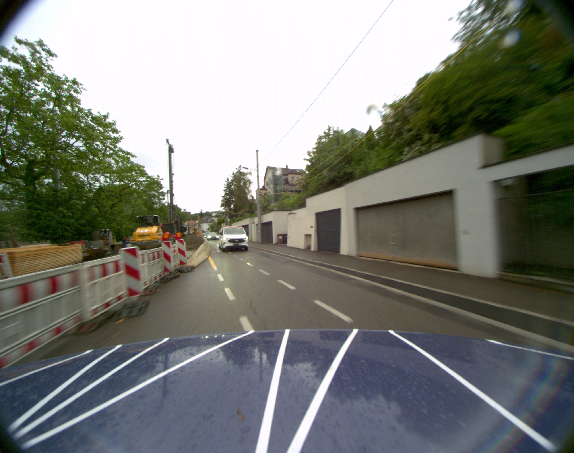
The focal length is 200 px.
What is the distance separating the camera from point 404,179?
6.73 metres

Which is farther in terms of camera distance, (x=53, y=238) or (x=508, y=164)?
(x=53, y=238)

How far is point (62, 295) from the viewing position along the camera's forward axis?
307 cm

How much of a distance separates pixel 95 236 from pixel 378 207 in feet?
73.6

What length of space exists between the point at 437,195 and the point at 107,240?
2017cm

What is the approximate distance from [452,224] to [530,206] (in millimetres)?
1692

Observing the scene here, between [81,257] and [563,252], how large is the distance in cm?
1879

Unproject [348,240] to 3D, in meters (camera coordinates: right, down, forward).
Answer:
(2.91, 0.58, 9.66)

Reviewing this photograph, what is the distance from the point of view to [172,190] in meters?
47.1

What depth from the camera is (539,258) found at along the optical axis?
4383 millimetres

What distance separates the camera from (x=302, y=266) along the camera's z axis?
874 centimetres

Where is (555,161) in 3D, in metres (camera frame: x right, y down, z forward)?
(4.94, -1.24, 3.73)

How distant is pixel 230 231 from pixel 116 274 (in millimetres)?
12898

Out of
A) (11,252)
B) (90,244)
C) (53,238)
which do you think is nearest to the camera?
(11,252)

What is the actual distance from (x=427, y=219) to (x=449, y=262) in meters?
1.40

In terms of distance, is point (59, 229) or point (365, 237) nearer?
point (365, 237)

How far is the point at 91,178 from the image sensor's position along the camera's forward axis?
22.9 m

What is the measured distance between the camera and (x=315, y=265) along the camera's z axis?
868 centimetres

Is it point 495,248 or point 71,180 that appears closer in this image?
point 495,248

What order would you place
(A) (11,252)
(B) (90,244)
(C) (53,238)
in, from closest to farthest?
1. (A) (11,252)
2. (C) (53,238)
3. (B) (90,244)

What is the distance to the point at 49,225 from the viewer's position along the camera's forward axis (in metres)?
13.3

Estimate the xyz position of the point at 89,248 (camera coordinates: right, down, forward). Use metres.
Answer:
(-12.93, 1.27, 13.09)

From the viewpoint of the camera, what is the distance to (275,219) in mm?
19295
